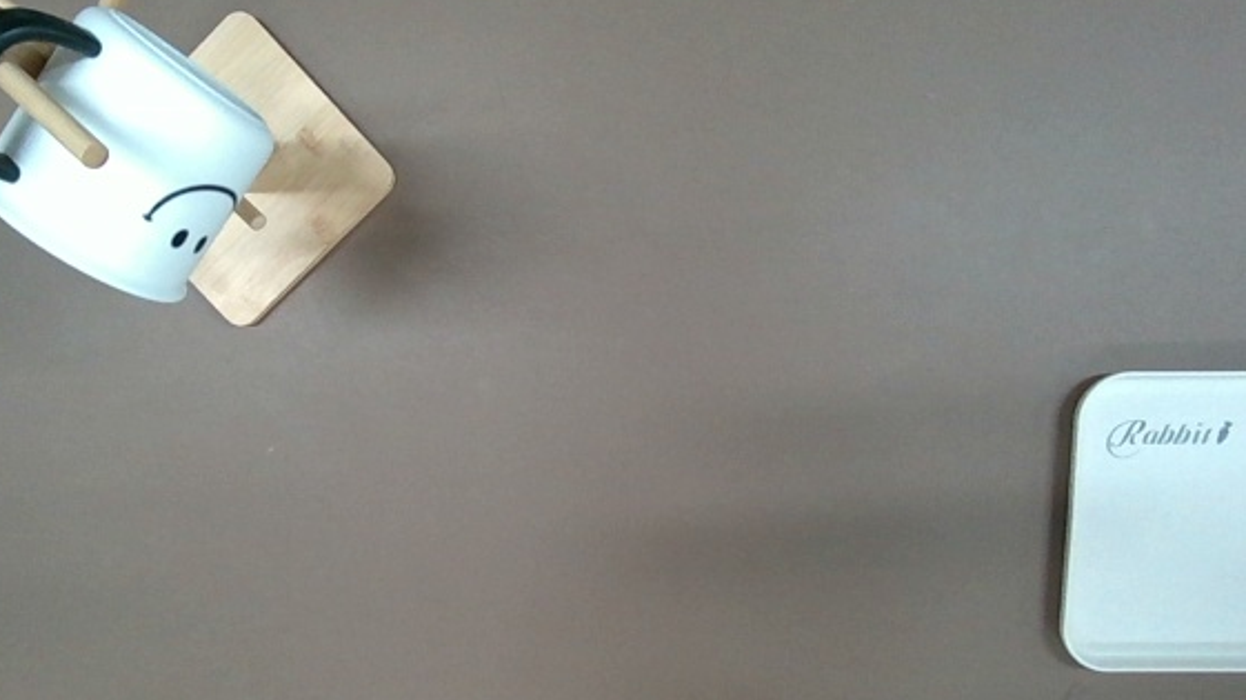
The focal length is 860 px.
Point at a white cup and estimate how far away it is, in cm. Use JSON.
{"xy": [132, 221], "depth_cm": 34.3}
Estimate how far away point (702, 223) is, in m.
0.609
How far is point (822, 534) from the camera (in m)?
0.634
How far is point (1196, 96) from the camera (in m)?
0.589
